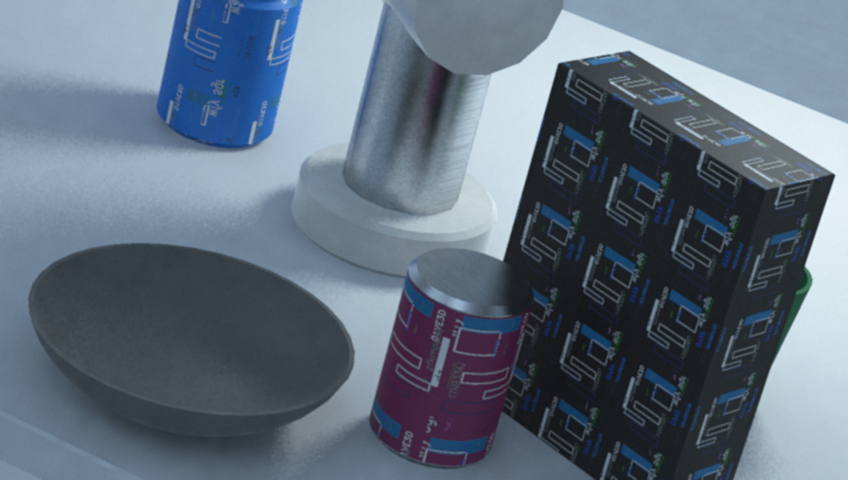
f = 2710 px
Q: How far does the can at (450, 357) extend at its longest? Use m. Just the number.
A: 0.13
Q: What does the can at (450, 357) measure across? Use m. Just the number.
A: 0.07
Q: Any idea how far the can at (450, 357) is from the bowl at (189, 338)? Use m. Just the number.
A: 0.18
